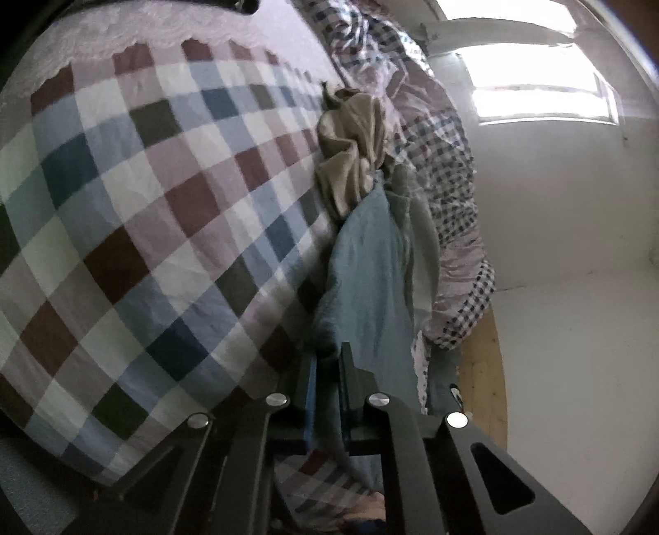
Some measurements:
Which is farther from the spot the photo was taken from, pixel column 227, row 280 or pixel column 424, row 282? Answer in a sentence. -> Of the two, pixel column 227, row 280 and pixel column 424, row 282, the farther is pixel column 424, row 282.
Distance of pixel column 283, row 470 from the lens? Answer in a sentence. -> Measured from the camera, pixel column 283, row 470 is 0.15 m away.
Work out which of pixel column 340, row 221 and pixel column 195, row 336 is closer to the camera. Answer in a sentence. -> When pixel column 340, row 221 and pixel column 195, row 336 are compared by distance to the camera, the closer is pixel column 195, row 336.
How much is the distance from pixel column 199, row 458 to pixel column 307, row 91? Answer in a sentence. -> Pixel column 199, row 458 and pixel column 307, row 91 are 0.36 m apart.
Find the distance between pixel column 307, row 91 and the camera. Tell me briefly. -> Pixel column 307, row 91 is at a depth of 0.25 m.
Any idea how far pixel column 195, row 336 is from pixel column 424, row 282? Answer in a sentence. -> Pixel column 424, row 282 lies at a distance from pixel column 195, row 336 of about 0.58 m.
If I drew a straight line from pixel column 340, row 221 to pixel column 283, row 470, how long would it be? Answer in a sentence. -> The distance of pixel column 340, row 221 from pixel column 283, row 470 is about 0.22 m.
